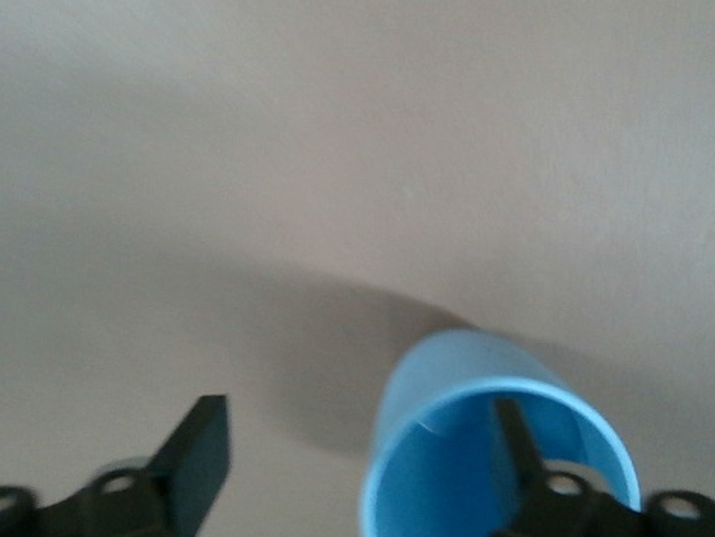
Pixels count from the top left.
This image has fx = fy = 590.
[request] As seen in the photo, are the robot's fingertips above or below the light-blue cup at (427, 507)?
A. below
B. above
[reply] B. above
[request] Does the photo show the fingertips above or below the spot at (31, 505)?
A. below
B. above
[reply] B. above
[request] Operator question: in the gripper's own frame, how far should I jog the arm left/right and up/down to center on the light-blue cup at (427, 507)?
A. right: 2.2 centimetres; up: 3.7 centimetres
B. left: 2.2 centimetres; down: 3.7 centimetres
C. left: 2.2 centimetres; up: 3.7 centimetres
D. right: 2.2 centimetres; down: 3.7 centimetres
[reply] D. right: 2.2 centimetres; down: 3.7 centimetres
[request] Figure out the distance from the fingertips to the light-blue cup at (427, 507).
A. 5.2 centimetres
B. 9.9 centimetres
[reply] A. 5.2 centimetres
